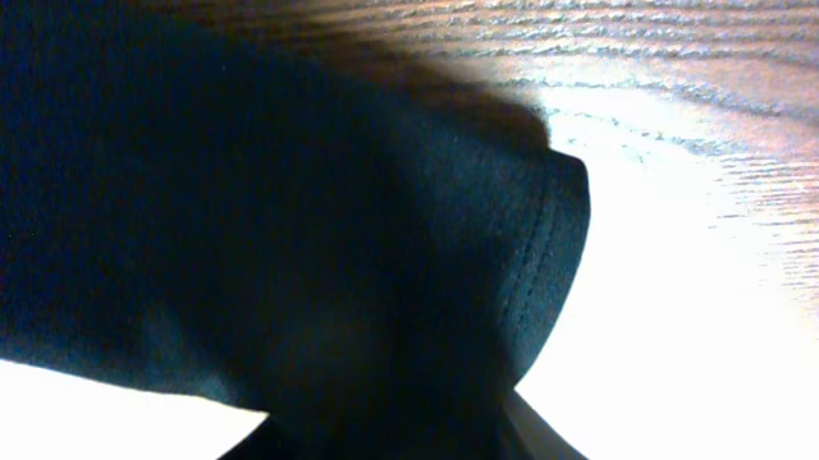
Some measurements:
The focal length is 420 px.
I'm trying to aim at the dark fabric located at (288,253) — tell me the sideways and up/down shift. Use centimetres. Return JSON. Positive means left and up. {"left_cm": 2.8, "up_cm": 2.5}
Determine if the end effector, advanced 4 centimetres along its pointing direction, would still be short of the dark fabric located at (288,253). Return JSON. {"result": false}
